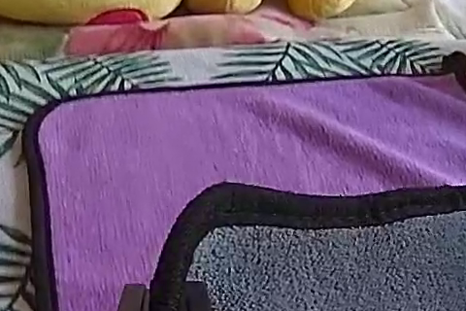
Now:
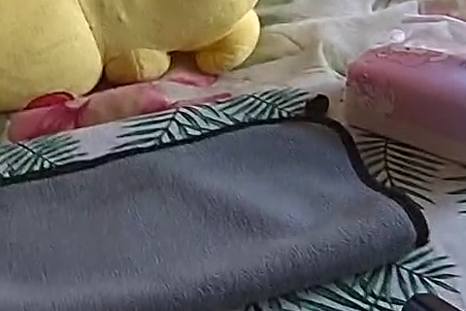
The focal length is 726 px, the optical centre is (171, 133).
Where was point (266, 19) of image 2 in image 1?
out of view
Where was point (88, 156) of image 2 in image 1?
[184, 83]
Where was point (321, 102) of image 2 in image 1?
[460, 60]
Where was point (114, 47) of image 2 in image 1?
out of view
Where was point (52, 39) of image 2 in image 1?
out of view
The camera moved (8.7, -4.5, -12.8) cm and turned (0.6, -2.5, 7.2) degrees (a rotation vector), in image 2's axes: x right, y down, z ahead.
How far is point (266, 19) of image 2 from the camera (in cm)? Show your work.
Match in image 1: out of view, so can't triangulate
Depth ≈ 77.7 cm
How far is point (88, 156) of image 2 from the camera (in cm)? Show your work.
Match in image 1: (184, 83)
Lens distortion: small
With the camera's turn undone = (184, 83) rotated by (-0.6, 2.5, -7.2) degrees = (210, 87)
Shift in x = 210 - 88 = 122 px
Pixels from centre = 210 - 171 = 39 px
Depth = (focal length * move right - pixels from centre * move ahead) / shift = (726 * 8.7 - 39 * (-12.8)) / 122 = (6316.2 - (-499.2)) / 122 = 6815.4 / 122 = 55.9 cm
